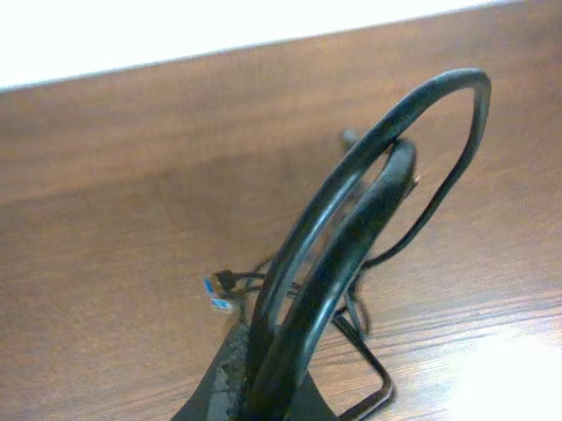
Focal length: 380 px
please estimate depth for pixel (x=454, y=277)
Measure in cm.
Answer:
about 45.9 centimetres
Give the depth of pixel (x=66, y=318) relative to the camera. Measure in cm.
Answer:
about 41.7 centimetres
Is pixel (x=157, y=194) at less than 70 centimetres from the camera? True or false?
Answer:
true
does pixel (x=235, y=297) exceed 23 centimetres in distance from the camera
True or false?
Answer:
true
Pixel (x=48, y=352) from pixel (x=157, y=194), distance (cm)?
Answer:
about 21.3 centimetres
